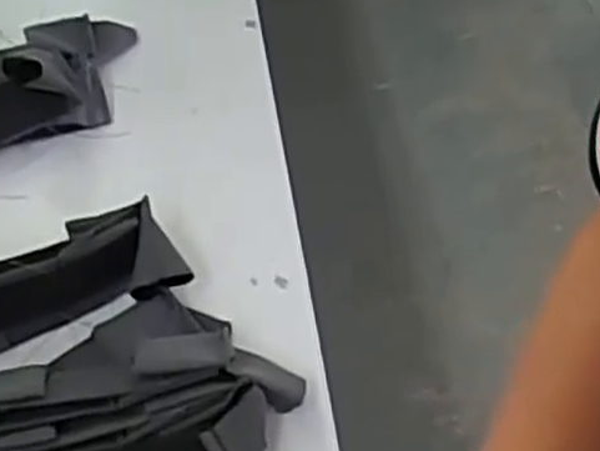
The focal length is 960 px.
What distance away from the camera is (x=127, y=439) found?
474mm

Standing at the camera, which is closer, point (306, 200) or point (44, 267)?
point (44, 267)

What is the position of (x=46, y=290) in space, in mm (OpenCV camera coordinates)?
(-144, 37, 543)

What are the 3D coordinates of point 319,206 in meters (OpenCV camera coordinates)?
(0.032, -0.030, 1.537)

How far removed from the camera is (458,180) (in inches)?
66.12

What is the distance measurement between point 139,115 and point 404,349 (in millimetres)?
837

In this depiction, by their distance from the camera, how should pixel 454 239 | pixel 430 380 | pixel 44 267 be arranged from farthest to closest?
1. pixel 454 239
2. pixel 430 380
3. pixel 44 267

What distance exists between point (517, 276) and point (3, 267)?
1.17m

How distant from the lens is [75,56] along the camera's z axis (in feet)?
2.33

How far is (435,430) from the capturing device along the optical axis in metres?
1.39

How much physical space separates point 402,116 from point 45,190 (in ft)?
3.81

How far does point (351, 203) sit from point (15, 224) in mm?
952

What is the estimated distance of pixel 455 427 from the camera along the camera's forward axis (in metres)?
1.40

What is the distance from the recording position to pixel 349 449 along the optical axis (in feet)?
4.41

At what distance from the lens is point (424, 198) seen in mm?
1635

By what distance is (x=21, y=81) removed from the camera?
64.1cm

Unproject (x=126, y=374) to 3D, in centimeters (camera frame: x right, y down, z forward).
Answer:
(-8.8, 7.5, 48.6)

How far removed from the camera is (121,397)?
476 mm

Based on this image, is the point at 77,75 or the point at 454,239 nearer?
the point at 77,75

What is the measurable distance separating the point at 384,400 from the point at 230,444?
3.104 feet

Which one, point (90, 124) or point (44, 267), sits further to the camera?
point (90, 124)

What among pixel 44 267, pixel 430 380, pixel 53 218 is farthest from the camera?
pixel 430 380

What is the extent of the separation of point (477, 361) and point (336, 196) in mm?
343
